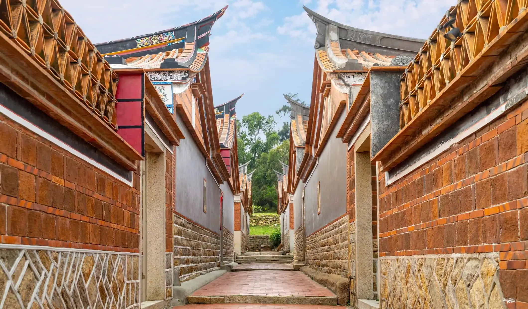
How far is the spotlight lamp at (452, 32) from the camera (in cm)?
369.7
